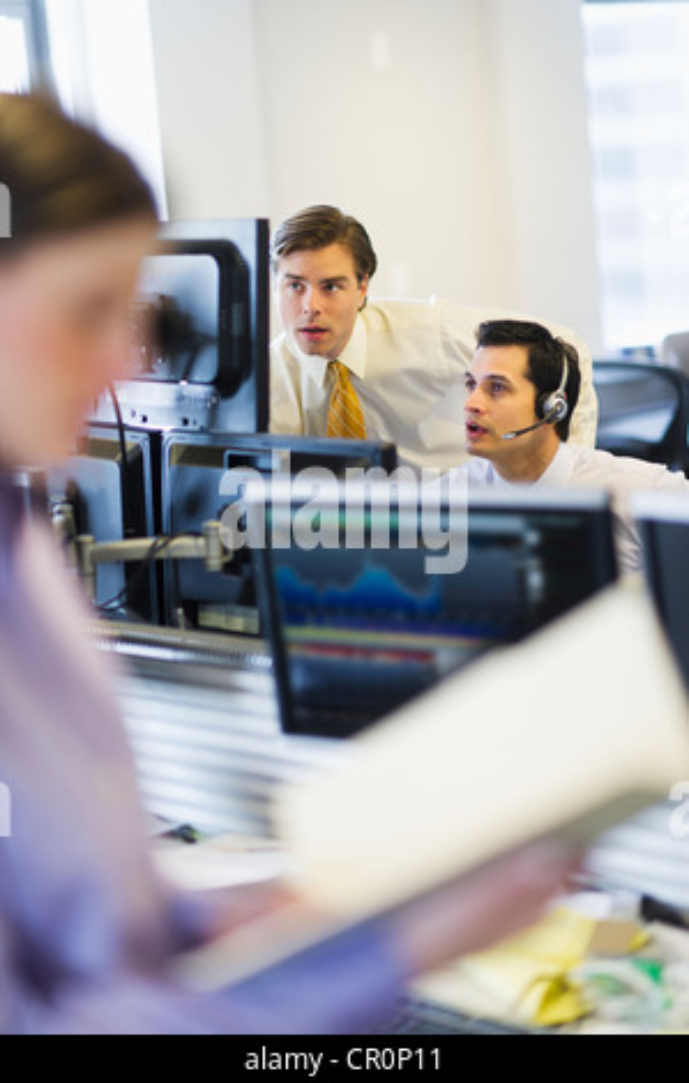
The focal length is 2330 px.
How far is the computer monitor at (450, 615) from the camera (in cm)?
213.9
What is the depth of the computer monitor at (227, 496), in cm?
272.9
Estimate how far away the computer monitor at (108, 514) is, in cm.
284.4
